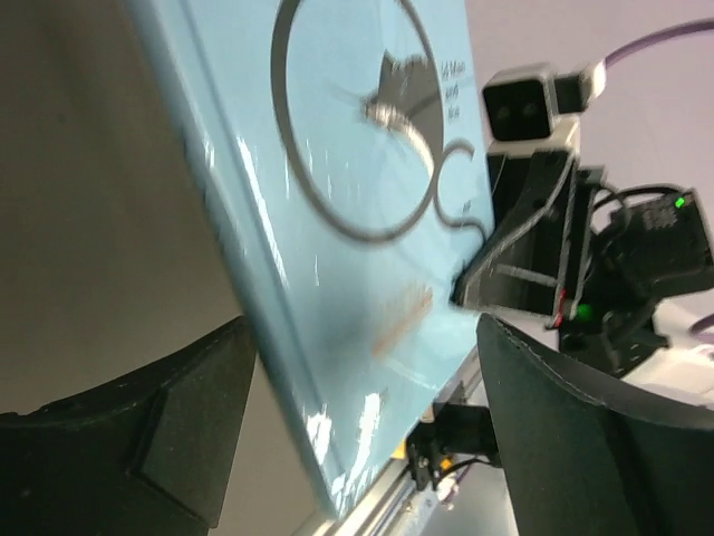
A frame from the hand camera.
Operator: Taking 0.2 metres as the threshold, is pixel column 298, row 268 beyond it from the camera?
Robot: no
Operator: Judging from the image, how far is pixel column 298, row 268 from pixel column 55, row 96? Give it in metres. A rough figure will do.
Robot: approx 0.19 metres
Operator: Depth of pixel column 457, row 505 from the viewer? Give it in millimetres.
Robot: Approximately 642 millimetres.
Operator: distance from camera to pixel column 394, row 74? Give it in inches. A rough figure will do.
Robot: Approximately 6 inches.
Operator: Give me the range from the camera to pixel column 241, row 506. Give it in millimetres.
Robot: 294 millimetres, roughly.
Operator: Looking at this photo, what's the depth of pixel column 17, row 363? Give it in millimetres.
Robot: Depth: 192 millimetres.
